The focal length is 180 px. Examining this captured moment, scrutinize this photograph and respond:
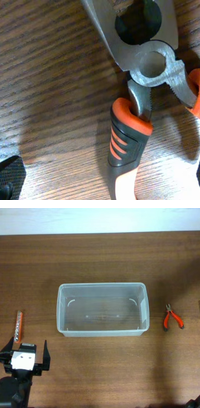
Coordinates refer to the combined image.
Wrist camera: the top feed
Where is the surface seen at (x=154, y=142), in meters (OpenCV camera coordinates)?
(0.029, 0.022, 0.093)

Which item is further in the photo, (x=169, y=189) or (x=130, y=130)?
(x=169, y=189)

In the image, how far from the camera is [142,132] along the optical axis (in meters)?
0.069

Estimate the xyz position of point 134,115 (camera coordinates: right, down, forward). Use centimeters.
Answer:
(1.4, 0.6, 7.0)

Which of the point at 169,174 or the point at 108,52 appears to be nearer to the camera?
the point at 108,52

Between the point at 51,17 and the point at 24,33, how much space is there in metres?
0.012

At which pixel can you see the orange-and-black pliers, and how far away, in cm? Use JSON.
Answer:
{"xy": [156, 72], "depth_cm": 6.1}

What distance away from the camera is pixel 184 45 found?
0.229ft

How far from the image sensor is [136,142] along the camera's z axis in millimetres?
72

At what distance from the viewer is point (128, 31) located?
0.067m

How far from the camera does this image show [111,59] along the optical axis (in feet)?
0.241

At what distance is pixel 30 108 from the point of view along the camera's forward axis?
86 mm

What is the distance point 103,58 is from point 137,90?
0.065ft

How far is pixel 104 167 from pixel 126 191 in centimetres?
2.0

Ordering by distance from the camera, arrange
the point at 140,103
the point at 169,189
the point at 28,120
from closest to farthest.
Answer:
the point at 140,103
the point at 28,120
the point at 169,189

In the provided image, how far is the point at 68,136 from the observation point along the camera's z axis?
0.304 feet

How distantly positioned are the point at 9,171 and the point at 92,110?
0.154 ft

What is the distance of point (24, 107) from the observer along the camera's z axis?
0.281 feet
